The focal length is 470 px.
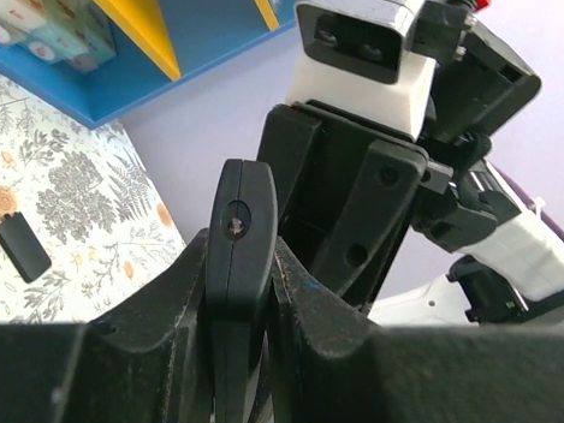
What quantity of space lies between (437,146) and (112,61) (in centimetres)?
48.1

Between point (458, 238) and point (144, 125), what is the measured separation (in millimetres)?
571

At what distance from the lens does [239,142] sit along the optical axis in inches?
29.66

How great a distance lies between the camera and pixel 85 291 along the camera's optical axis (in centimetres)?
45.7

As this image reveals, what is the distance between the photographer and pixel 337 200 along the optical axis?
204 millimetres

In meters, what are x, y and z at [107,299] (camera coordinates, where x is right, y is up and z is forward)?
(-0.183, -0.093, 0.488)

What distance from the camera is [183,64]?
1.872 feet

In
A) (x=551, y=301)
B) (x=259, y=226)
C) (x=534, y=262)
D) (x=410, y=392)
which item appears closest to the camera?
(x=410, y=392)

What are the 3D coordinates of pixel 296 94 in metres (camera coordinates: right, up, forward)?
(0.006, 0.053, 0.211)

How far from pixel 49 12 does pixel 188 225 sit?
0.415 m

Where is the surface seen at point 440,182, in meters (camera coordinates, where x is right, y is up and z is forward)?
(0.065, 0.012, 0.198)

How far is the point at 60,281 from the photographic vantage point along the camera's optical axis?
42.6 centimetres

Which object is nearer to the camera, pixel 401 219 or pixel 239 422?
pixel 239 422

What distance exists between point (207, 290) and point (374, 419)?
6.2 cm

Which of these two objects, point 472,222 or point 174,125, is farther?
point 174,125

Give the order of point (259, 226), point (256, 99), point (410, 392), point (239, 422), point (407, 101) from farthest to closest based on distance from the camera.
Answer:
point (256, 99)
point (407, 101)
point (239, 422)
point (259, 226)
point (410, 392)

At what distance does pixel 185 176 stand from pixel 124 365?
74.4 centimetres

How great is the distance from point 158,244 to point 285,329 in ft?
1.980

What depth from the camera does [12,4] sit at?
410 mm

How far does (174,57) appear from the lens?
57.2 cm

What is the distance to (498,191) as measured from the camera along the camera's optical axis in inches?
12.19

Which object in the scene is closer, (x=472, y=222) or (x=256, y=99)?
(x=472, y=222)

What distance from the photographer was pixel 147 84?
576 mm
